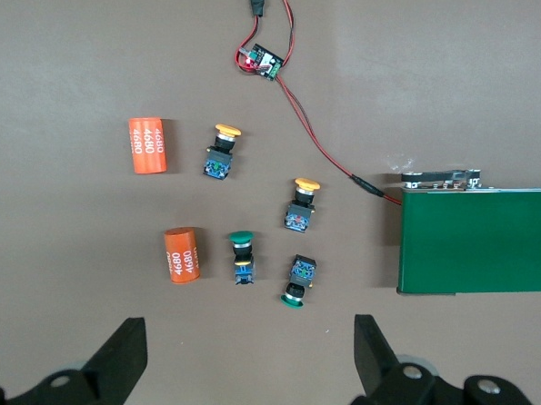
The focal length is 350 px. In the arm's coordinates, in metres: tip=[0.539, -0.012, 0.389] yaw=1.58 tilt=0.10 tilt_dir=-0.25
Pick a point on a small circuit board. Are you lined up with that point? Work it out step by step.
Small circuit board: pixel (265, 61)
Where the gripper would land: (274, 184)
Offset right in the picture ≈ -0.009 m
Offset up in the picture ≈ 0.185 m
Picture right, in the arm's axes = (cos(yaw), sin(yaw)) = (cos(1.58), sin(1.58)) = (-0.009, 1.000)
Picture up, in the arm's axes = (-sin(yaw), cos(yaw)) = (-1.000, -0.009)
Move = offset right * picture right + offset up * picture up = -0.009 * (-0.009, 1.000) + 0.185 * (-1.000, -0.009) = (-0.185, -0.011) m
New position = tip + move = (0.539, -0.012) + (-0.185, -0.011) = (0.354, -0.023) m
Distance to move = sqrt((-0.185)^2 + (-0.011)^2) = 0.185 m
Lined up (within 0.02 m)? 0.185 >= 0.02, so no
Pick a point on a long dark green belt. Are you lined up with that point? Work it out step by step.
Long dark green belt: pixel (482, 241)
Where the gripper would land: (274, 184)
Offset right in the picture ≈ 0.292 m
Offset up in the picture ≈ -0.073 m
Picture right, in the arm's axes = (cos(yaw), sin(yaw)) = (cos(1.58), sin(1.58)) = (-0.009, 1.000)
Picture up, in the arm's axes = (-sin(yaw), cos(yaw)) = (-1.000, -0.009)
Move = offset right * picture right + offset up * picture up = 0.292 * (-0.009, 1.000) + (-0.073) * (-1.000, -0.009) = (0.070, 0.293) m
New position = tip + move = (0.539, -0.012) + (0.070, 0.293) = (0.609, 0.281) m
Distance to move = sqrt(0.070^2 + 0.293^2) = 0.301 m
Lined up (within 0.02 m)? 0.301 >= 0.02, so no
